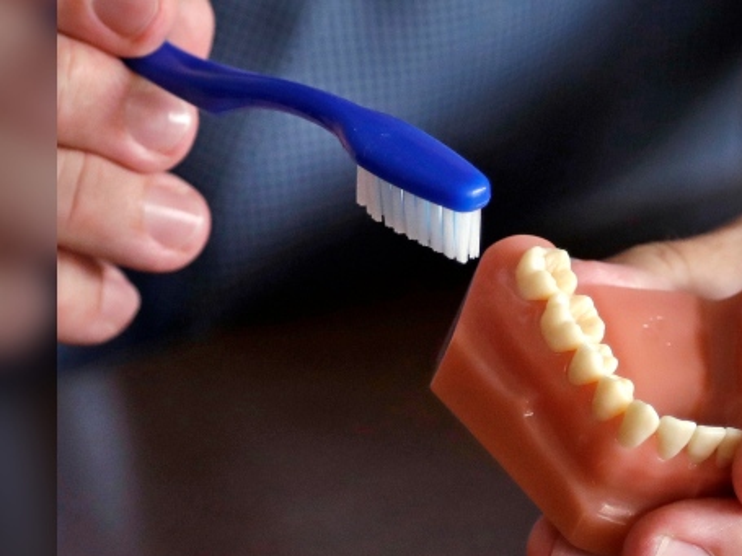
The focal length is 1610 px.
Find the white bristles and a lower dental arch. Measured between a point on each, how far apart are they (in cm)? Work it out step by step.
White bristles: pixel (421, 219), depth ≈ 32.3 cm
Lower dental arch: pixel (617, 390), depth ≈ 32.3 cm
Offset in the image plane ≈ 5.2 cm
Depth offset = 32.3 - 32.3 = 0.0 cm
Distance = √(offset in the image plane² + depth offset²) = √(5.2² + 0.0²) = 5.2 cm
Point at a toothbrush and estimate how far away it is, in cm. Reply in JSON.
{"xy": [366, 134], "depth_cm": 33.2}
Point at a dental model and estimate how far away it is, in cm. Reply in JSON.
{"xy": [625, 380], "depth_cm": 32.8}
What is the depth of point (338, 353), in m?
0.366
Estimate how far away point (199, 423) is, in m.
0.366
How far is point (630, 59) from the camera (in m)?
0.398
